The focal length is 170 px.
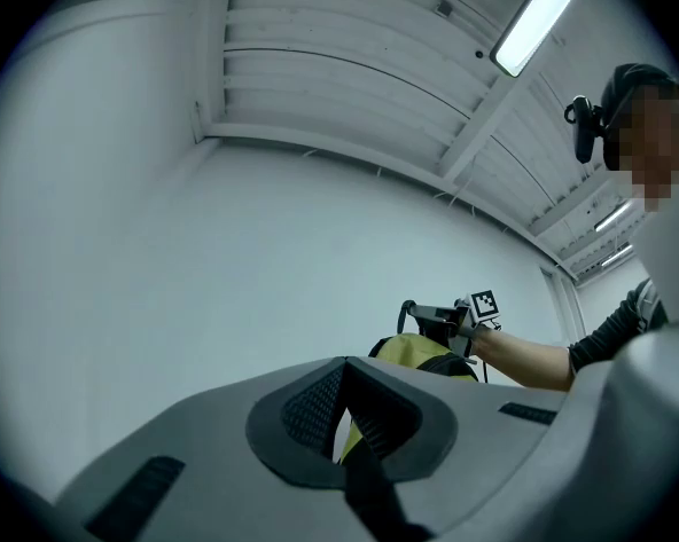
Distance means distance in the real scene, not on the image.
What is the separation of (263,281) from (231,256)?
0.192m

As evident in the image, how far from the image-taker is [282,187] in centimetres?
87.9

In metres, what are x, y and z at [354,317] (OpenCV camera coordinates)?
(0.065, 0.202, 0.723)

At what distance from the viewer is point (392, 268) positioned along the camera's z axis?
0.831 m

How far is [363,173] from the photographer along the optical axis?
3.509ft

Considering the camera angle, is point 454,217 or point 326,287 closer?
point 326,287

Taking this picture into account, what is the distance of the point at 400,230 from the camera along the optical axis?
36.39 inches

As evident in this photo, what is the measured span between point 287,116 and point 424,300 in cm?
152.2

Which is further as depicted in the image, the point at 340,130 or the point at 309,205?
the point at 340,130

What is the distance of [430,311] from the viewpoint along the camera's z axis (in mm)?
340

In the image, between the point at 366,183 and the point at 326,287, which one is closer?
the point at 326,287

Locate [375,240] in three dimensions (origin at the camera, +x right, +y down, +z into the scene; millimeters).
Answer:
(185, -160, 871)

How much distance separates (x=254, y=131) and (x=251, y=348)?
4.498ft

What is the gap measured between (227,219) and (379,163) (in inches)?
40.92

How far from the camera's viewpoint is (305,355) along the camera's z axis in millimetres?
635

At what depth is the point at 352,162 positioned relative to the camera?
1096mm

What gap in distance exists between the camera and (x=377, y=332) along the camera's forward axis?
0.719m

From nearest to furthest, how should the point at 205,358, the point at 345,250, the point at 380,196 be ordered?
the point at 205,358 → the point at 345,250 → the point at 380,196

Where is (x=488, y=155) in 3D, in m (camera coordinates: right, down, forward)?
(1.199, -0.957, 0.980)

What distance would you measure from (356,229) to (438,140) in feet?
3.499

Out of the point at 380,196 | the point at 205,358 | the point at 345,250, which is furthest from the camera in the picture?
the point at 380,196

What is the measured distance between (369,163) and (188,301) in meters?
1.363

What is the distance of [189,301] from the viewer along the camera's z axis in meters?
0.593
